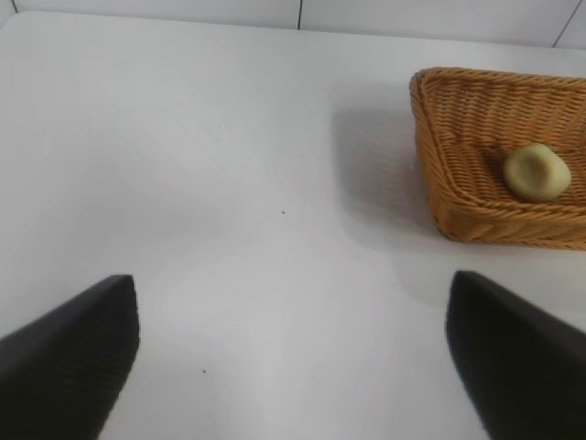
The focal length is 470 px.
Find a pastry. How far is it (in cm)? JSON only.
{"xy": [536, 171], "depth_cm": 47.5}
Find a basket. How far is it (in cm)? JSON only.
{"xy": [430, 174], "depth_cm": 42.8}
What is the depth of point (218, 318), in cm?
39.0
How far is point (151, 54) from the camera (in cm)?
61.0
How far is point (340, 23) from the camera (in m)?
0.696
